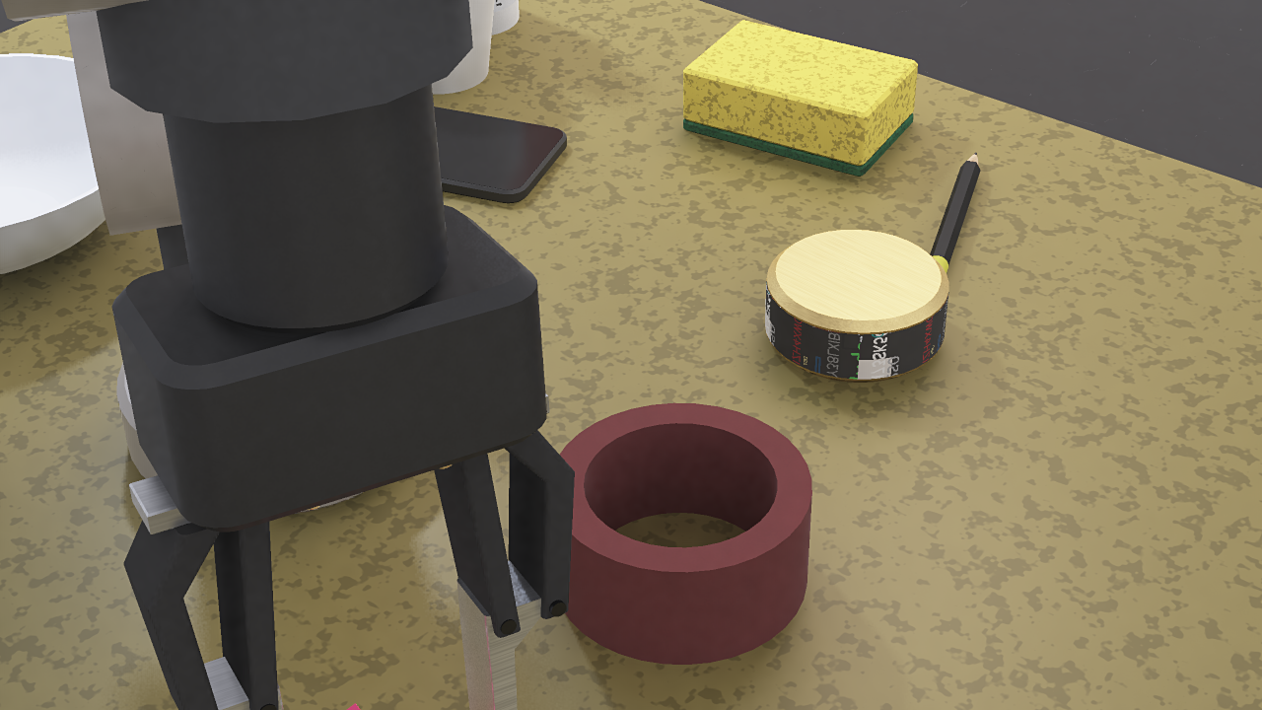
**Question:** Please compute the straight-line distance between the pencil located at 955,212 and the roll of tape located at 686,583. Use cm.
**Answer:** 34.6 cm

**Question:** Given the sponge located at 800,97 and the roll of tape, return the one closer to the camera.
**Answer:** the roll of tape

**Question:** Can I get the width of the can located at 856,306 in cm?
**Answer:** 8.3 cm

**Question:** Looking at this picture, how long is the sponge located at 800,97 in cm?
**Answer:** 13.0 cm

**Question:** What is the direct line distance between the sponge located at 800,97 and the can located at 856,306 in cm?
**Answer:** 19.4 cm

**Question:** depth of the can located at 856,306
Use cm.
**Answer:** 86.1 cm

